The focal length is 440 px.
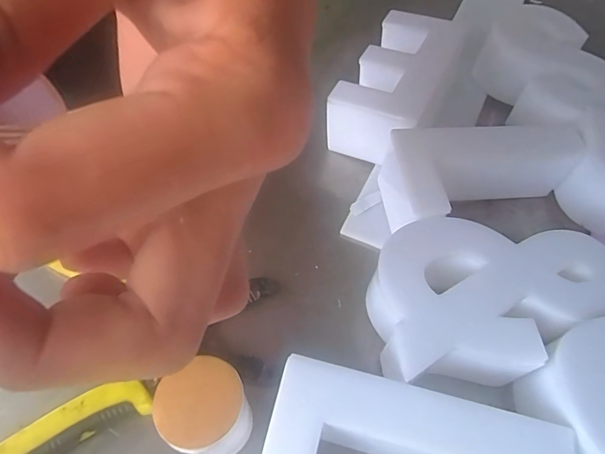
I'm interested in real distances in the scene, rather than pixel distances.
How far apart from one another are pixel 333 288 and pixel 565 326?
4.32 inches

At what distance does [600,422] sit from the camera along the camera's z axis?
0.158 m

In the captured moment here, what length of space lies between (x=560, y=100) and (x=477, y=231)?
12.6 centimetres

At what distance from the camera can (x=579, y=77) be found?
0.940 feet

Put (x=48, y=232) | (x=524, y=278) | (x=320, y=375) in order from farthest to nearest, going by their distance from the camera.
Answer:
(x=524, y=278) > (x=320, y=375) > (x=48, y=232)

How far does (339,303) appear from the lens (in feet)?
0.769

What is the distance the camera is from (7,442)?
18.2cm

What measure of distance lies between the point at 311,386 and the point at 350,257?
0.090 metres

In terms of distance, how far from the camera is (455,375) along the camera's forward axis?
0.176 m

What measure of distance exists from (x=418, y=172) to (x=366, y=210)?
45 millimetres

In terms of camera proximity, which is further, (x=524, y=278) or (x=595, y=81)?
(x=595, y=81)

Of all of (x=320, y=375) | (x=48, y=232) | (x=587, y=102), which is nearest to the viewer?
(x=48, y=232)

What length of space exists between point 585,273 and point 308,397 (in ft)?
0.457

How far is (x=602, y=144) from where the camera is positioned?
0.244 m

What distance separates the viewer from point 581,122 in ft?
0.840

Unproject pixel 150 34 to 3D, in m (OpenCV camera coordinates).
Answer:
(-0.029, -0.037, 0.085)

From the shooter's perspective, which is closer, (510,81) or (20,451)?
(20,451)

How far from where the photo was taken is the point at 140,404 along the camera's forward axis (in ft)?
0.631

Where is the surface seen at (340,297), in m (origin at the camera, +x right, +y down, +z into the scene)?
(0.021, 0.038, 0.236)

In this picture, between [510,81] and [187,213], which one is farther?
[510,81]

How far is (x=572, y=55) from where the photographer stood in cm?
29.9

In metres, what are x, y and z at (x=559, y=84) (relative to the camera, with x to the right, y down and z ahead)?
(0.167, -0.092, 0.281)
